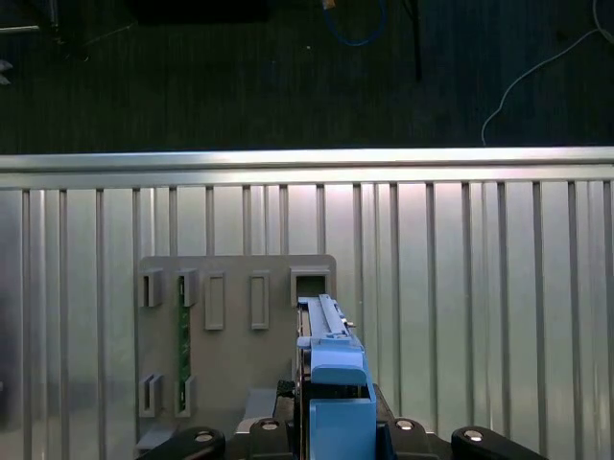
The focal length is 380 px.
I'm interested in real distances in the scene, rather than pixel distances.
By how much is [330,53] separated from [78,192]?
104.6 centimetres

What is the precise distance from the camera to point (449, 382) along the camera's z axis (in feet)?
1.34

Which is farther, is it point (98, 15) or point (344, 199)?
point (98, 15)

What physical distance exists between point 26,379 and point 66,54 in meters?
1.22

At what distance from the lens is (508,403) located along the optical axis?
1.345 feet

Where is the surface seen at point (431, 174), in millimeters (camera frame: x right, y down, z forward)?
(134, -65, 411)

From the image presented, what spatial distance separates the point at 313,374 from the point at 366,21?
1.36m

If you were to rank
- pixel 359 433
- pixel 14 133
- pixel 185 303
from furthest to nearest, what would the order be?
pixel 14 133 → pixel 185 303 → pixel 359 433

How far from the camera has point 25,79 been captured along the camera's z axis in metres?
1.23

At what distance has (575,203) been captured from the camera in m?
0.41

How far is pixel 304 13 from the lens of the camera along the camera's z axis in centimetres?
123.7

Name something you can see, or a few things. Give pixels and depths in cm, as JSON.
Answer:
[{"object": "disk", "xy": [331, 350], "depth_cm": 12.4}]

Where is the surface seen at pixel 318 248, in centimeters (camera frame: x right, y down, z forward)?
(1.2, 1.5, 40.7)

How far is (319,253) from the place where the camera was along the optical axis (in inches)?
16.03

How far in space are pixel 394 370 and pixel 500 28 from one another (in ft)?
4.27

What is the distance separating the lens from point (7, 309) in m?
0.40

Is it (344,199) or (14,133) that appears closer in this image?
(344,199)

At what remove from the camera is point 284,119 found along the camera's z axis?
122.3 centimetres
